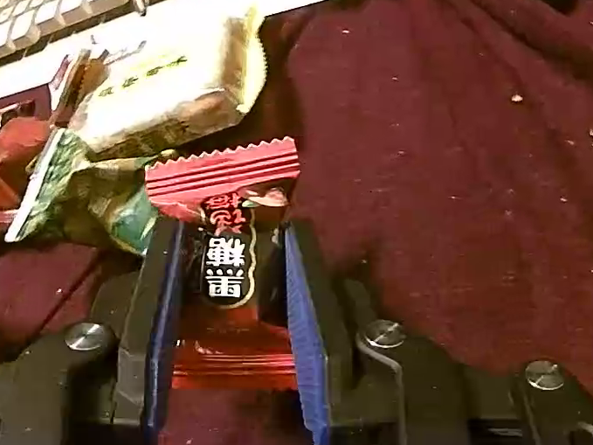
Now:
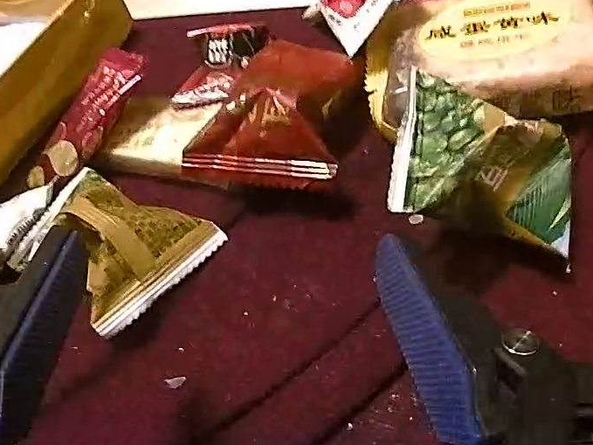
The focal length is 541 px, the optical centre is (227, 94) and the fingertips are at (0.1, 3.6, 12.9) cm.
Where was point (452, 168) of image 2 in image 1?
[48, 207]
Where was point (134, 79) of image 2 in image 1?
out of view
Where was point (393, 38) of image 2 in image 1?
[76, 103]
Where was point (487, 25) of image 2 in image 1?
[138, 78]
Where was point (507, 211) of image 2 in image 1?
[111, 230]
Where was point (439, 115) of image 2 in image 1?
[62, 166]
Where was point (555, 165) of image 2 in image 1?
[142, 191]
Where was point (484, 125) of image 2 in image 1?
[72, 173]
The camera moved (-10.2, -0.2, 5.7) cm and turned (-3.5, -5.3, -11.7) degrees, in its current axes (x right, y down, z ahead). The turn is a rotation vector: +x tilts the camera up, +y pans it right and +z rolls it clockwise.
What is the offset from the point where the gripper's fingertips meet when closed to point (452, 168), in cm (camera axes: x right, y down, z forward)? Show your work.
In image 1: (48, 207)
Lens distortion: too large to triangulate
Estimated depth ≈ 12.0 cm
Right of the camera ≈ 5.4 cm
Down from the camera ≈ 1.8 cm
Offset = (right, down, depth) - fingertips = (5.4, 1.8, 12.0) - (0.1, 3.6, 12.9) = (5.3, -1.8, -0.9) cm
Between the fingers? no
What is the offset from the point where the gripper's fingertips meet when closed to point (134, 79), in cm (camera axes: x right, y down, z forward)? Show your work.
In image 1: out of view, so can't triangulate
Estimated depth ≈ 22.5 cm
Right of the camera = (x - centre x) * depth / focal length = (134 - 227) * 22.5 / 541 = -3.9 cm
Down from the camera = (y - centre y) * depth / focal length = (79 - 94) * 22.5 / 541 = -0.6 cm
Offset = (right, down, depth) - fingertips = (-3.9, -0.6, 22.5) - (0.1, 3.6, 12.9) = (-4.0, -4.2, 9.6) cm
Between the fingers? no
